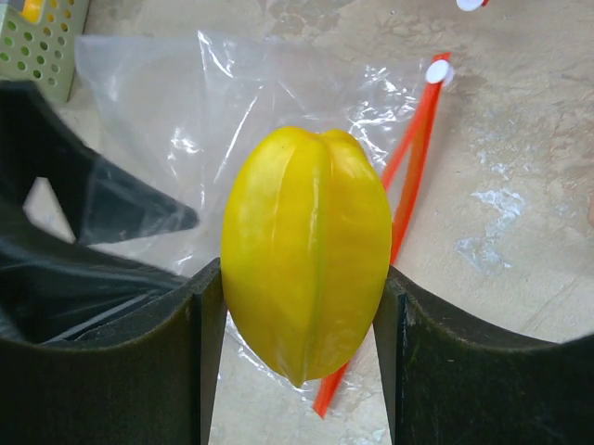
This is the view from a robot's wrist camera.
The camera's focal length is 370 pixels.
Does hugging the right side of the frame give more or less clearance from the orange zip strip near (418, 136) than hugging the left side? Less
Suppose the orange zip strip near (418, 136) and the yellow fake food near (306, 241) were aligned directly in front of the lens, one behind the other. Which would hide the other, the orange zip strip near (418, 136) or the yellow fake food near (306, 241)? The yellow fake food
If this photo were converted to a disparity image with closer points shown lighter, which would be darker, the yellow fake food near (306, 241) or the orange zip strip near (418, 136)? The orange zip strip
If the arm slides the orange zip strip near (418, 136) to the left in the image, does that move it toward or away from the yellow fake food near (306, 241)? Toward
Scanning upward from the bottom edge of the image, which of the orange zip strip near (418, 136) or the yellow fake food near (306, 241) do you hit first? The yellow fake food
